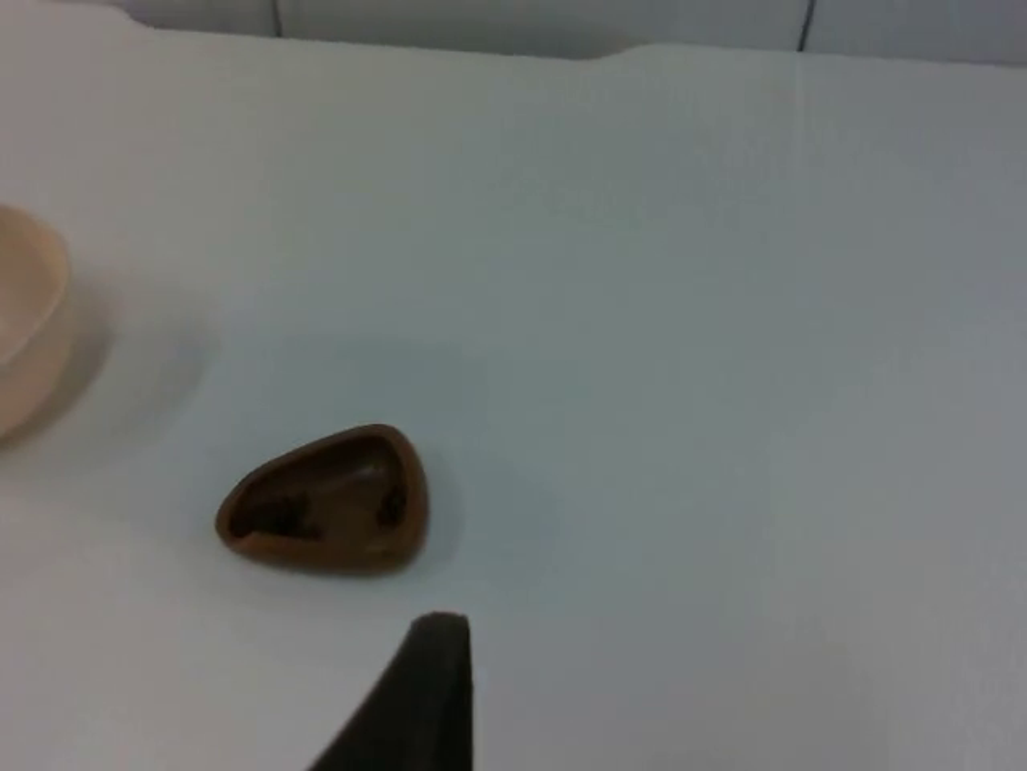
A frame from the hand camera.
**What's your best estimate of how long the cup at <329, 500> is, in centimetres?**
About 9.4 cm.

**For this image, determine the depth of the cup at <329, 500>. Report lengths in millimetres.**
About 463 mm.

